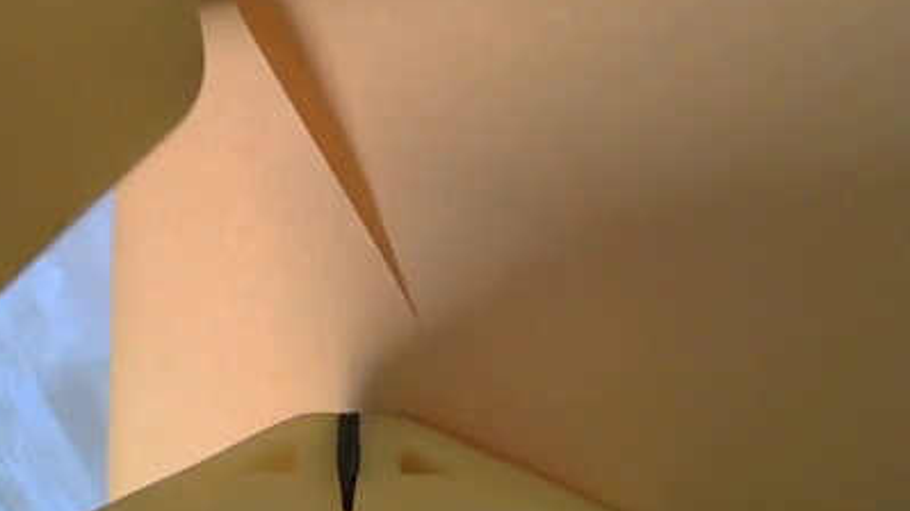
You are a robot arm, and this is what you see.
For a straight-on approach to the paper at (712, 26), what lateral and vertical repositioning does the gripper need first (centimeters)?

I'd say 2.4 cm right and 5.2 cm up.

